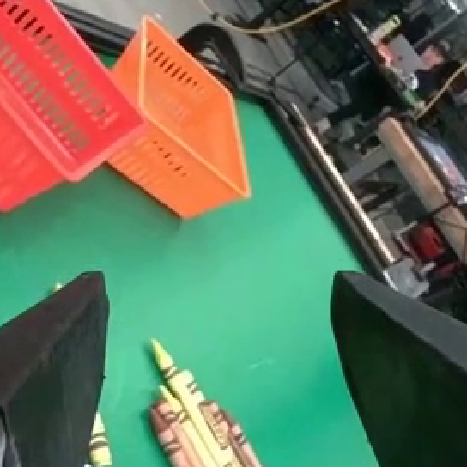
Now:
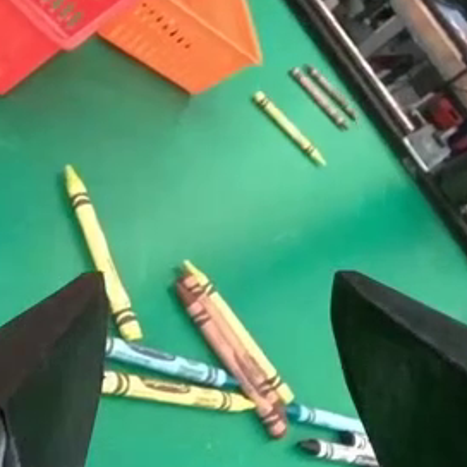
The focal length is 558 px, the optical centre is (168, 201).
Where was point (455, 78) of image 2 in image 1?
[437, 210]
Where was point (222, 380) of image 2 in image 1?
out of view
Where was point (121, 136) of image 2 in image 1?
[111, 257]
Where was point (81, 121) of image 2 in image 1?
[76, 240]
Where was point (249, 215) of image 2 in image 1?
[228, 342]
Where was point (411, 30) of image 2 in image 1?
[396, 161]
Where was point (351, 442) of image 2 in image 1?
out of view
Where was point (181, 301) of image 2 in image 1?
[153, 428]
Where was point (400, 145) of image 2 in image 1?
[380, 277]
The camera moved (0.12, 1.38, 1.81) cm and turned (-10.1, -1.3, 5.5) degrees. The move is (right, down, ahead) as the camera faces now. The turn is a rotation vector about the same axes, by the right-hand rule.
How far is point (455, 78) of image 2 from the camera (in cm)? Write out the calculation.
In image 1: (437, 210)
Lens distortion: small
With the camera's turn undone = (437, 210) rotated by (10.1, 1.3, -5.5) degrees = (452, 83)
Shift in y = 83 - 78 = 5 px, too small to triangulate
Estimated depth ~ 168.0 cm
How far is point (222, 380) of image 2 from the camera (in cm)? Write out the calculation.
In image 1: out of view, so can't triangulate
Estimated depth ~ 25.9 cm
